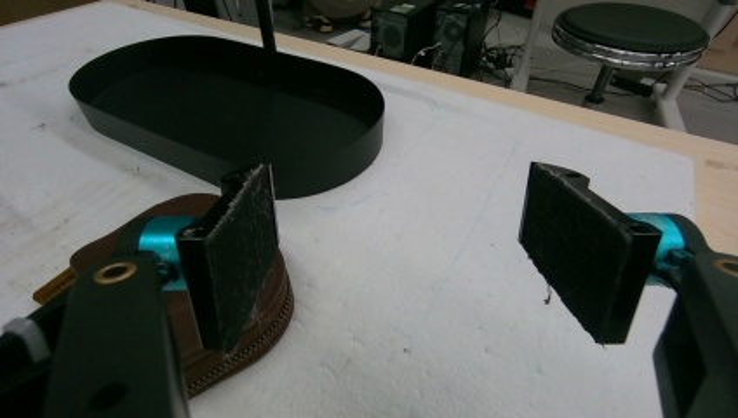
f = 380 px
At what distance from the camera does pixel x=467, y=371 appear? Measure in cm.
~17.6 centimetres

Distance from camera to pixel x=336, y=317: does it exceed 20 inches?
no

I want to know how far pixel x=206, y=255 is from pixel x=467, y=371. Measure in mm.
~145 millimetres

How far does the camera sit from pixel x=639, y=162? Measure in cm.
~28.9 centimetres

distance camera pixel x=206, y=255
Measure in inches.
~2.9 inches

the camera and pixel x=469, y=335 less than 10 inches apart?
yes

